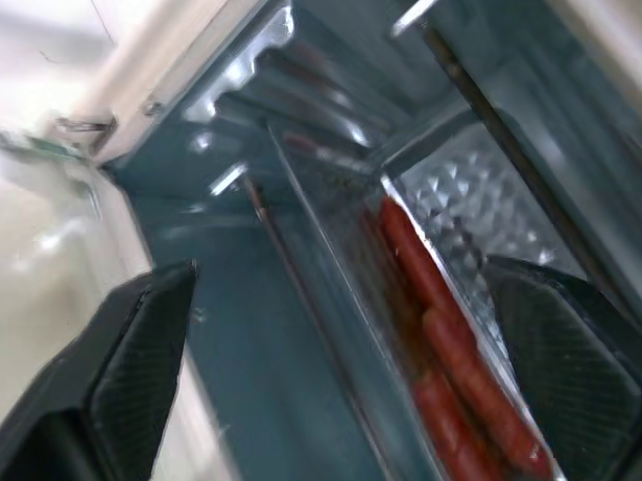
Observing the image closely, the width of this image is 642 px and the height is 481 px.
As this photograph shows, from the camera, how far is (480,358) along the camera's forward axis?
0.848ft

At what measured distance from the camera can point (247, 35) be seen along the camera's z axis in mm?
165

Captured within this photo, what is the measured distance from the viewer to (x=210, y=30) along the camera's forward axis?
0.159m

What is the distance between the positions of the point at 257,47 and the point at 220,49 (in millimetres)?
16

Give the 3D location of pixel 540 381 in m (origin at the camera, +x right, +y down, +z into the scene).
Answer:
(0.042, 0.027, 0.078)

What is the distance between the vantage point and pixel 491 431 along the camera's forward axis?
9.60 inches

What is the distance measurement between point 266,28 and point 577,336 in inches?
6.11

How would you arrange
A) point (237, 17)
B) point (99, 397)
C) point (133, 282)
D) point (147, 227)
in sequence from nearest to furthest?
point (99, 397)
point (133, 282)
point (237, 17)
point (147, 227)

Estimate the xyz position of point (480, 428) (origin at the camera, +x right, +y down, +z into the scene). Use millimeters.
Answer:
(94, 111, 241)

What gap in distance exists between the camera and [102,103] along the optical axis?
6.90 inches

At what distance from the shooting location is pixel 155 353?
0.073 m

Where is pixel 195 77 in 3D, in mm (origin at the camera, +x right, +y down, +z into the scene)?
(-53, -69, 172)

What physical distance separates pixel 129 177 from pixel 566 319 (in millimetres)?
190

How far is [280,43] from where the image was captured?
0.175 meters

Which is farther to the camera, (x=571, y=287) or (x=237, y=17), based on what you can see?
(x=237, y=17)

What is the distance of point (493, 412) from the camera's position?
0.806 ft

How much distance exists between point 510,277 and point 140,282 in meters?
0.077

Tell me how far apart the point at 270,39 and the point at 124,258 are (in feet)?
0.377

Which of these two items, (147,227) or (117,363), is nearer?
(117,363)

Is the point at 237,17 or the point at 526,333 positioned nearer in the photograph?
the point at 526,333

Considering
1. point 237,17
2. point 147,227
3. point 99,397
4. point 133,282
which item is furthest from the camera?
point 147,227

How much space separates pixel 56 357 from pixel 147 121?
0.139m

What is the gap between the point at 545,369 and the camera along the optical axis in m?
0.077
